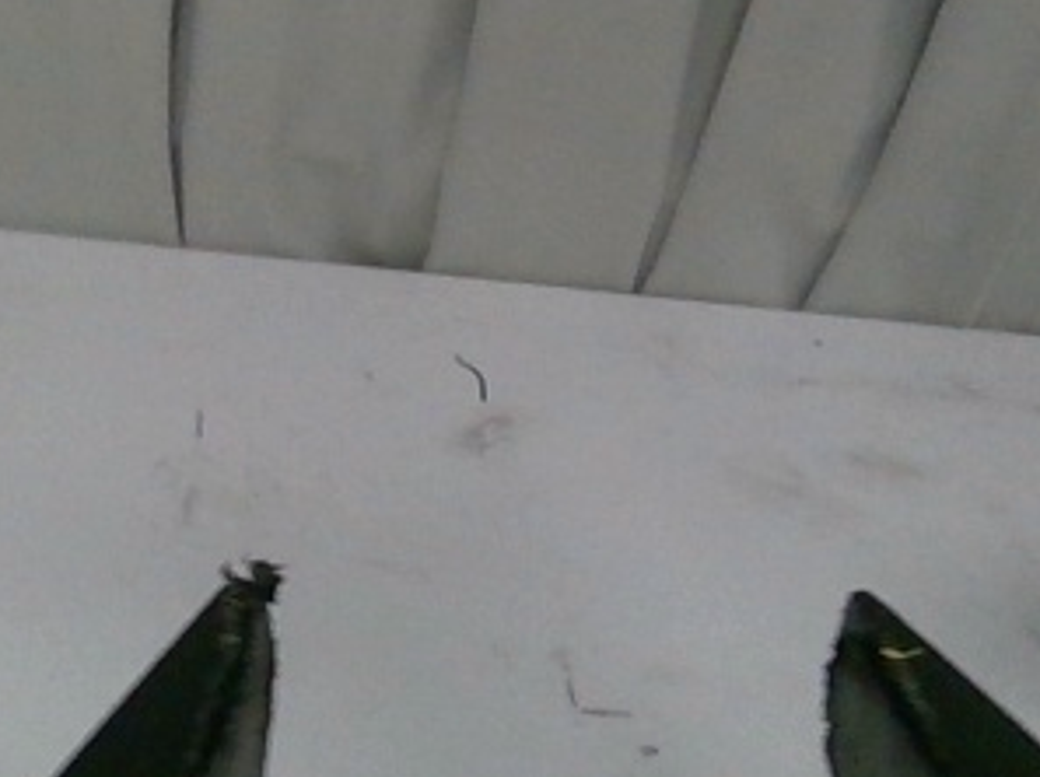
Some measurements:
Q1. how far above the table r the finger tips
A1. About 281 mm.

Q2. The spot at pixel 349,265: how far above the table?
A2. About 0 mm.

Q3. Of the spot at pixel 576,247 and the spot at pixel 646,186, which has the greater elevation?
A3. The spot at pixel 646,186.

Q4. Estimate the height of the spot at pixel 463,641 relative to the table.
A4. About 0 mm.

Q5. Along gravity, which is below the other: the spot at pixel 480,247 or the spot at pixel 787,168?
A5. The spot at pixel 480,247.

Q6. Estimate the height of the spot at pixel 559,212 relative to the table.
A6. About 50 mm.

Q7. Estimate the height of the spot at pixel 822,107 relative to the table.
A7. About 121 mm.

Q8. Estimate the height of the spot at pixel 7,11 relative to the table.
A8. About 124 mm.

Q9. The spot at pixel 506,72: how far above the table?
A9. About 123 mm.

